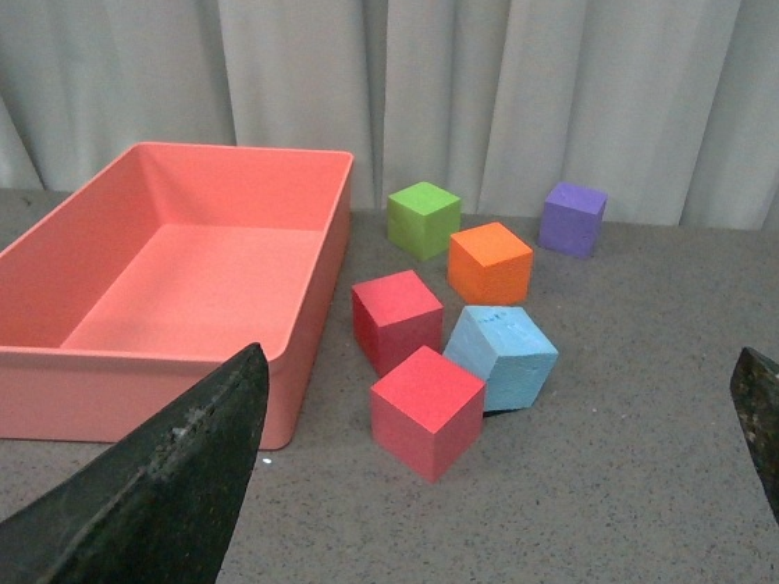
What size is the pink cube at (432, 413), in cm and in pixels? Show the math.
Physical span ≈ 8.2 cm
Edge pixels: (384, 377), (471, 442)
Apparent span = sqrt((471 - 384)^2 + (442 - 377)^2) = 109 px
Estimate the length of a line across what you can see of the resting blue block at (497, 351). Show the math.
Physical span ≈ 9.0 cm
Edge pixels: (463, 310), (535, 397)
Apparent span = sqrt((535 - 463)^2 + (397 - 310)^2) = 113 px
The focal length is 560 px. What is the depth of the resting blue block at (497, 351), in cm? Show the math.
Depth = focal length * physical span / apparent span = 560 * 9.0 / 113 = 44.6 cm
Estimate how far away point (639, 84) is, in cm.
62.5
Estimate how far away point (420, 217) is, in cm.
60.2
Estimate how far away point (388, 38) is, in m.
0.592
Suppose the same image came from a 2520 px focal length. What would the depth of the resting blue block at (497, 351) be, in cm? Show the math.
Depth = focal length * physical span / apparent span = 2520 * 9.0 / 113 = 200.7 cm
